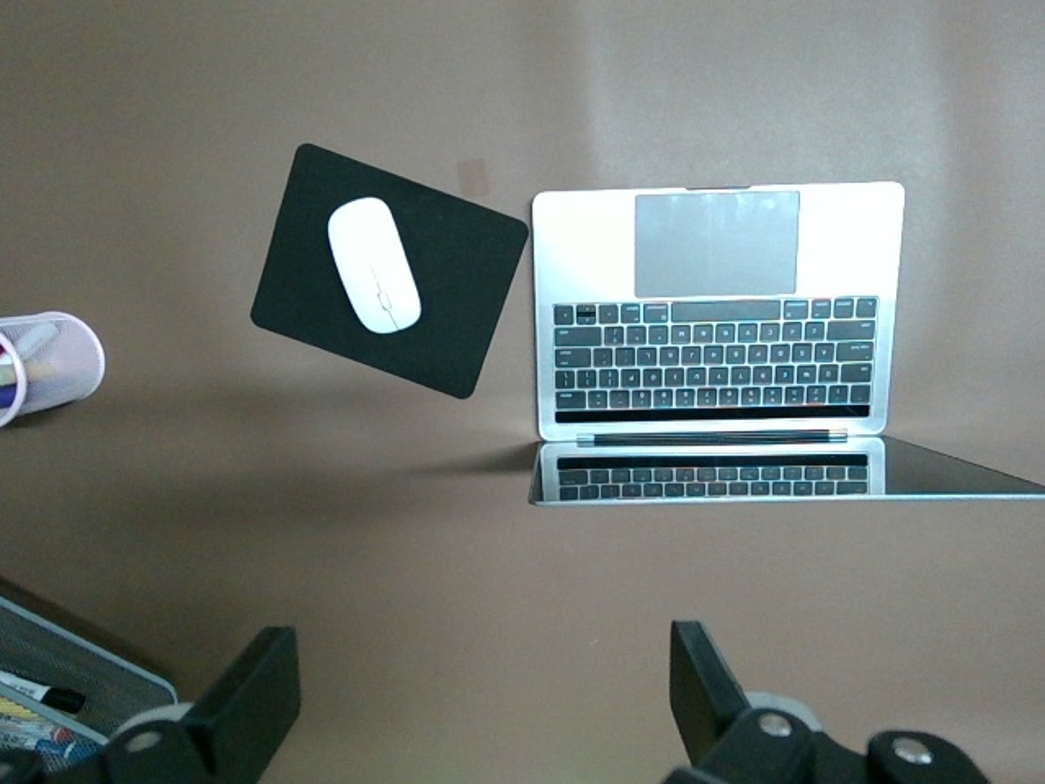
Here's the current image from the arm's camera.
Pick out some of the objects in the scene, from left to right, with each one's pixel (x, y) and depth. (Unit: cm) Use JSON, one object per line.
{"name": "white mesh pen holder", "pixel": [48, 360], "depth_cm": 51.6}
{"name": "black marker", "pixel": [69, 701], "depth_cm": 59.1}
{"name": "white computer mouse", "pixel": [373, 265], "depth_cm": 51.6}
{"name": "black mouse pad", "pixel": [464, 257], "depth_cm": 53.4}
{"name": "silver laptop", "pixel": [691, 343], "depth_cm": 53.6}

